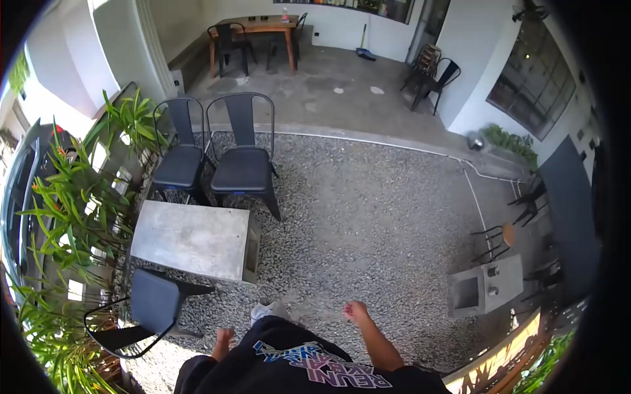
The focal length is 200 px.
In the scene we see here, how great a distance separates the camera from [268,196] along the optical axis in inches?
52.48

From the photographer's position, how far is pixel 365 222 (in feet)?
5.109

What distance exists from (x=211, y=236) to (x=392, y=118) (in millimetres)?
1995

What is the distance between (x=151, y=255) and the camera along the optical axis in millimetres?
948

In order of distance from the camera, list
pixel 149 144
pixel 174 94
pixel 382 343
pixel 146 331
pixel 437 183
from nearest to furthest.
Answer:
pixel 382 343
pixel 146 331
pixel 149 144
pixel 437 183
pixel 174 94

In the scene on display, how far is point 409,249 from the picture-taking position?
4.719ft

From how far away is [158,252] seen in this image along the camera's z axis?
963mm

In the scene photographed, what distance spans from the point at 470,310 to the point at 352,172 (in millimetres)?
1926

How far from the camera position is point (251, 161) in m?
1.307

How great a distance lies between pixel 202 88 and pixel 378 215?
8.075 feet

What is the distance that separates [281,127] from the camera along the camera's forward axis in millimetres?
1955

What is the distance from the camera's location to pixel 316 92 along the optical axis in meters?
2.009

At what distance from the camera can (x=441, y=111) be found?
1838 millimetres

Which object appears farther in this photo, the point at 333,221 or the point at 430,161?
the point at 430,161

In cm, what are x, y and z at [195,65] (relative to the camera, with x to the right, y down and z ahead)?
(-143.1, -175.9, 214.9)

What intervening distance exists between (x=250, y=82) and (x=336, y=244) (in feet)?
6.722

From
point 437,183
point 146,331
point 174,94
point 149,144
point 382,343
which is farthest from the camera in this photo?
point 174,94

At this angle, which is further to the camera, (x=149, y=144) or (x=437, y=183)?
(x=437, y=183)

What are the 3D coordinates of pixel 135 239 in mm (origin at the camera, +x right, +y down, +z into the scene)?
(-1010, 294, 933)

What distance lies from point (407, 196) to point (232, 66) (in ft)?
8.356

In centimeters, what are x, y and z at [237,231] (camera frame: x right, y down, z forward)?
(-32.2, 21.0, 103.2)

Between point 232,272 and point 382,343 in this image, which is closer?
point 382,343

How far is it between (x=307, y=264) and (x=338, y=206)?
21.32 inches
